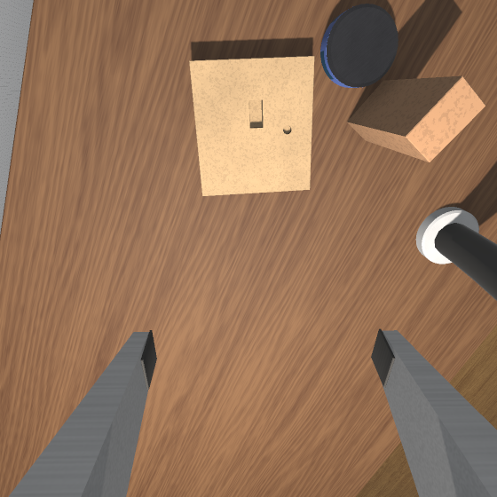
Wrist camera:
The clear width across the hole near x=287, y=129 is 0.01m.
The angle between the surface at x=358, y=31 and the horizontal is 0 degrees.
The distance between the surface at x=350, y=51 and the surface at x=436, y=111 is 0.15m.
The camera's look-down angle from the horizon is 65 degrees.
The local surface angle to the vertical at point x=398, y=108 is 0 degrees.
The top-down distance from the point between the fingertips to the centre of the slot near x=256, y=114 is 0.07m.
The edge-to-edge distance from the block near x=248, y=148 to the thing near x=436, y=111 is 0.06m.
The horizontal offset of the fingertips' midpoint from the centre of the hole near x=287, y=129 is 0.08m.
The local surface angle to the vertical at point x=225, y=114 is 90 degrees.
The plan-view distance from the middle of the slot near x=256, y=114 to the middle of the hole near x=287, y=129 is 0.04m.
